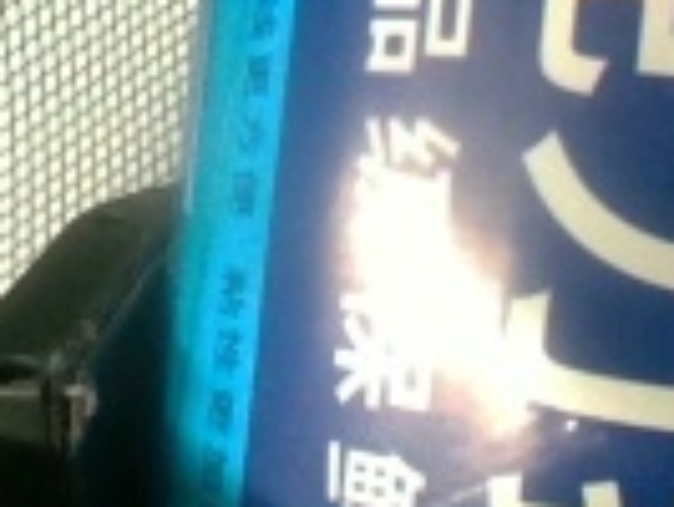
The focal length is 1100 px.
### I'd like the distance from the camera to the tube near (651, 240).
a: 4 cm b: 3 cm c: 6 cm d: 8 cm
c

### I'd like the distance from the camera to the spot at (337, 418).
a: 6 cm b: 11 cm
a

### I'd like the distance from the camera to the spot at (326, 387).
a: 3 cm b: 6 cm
b

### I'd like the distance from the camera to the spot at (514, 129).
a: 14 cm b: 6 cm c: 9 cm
b

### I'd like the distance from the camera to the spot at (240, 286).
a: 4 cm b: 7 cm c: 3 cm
b

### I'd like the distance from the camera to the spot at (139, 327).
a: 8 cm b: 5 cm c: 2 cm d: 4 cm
a

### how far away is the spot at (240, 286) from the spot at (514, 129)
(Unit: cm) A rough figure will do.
2 cm

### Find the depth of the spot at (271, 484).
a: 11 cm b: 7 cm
b

